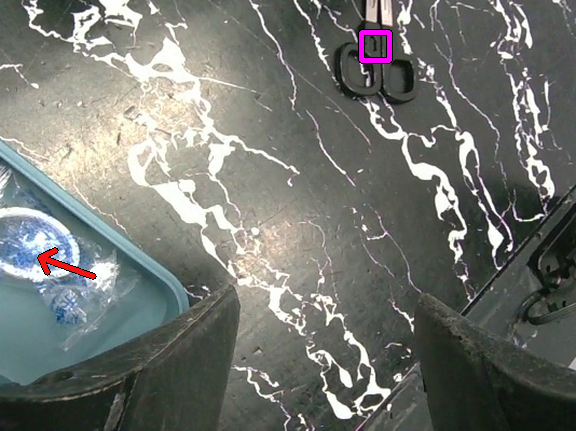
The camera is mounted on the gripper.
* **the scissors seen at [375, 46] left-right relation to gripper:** Right
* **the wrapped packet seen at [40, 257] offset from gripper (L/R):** 11.8 cm to the left
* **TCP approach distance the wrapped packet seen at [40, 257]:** 2.6 cm
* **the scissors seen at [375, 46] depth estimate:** 27.1 cm
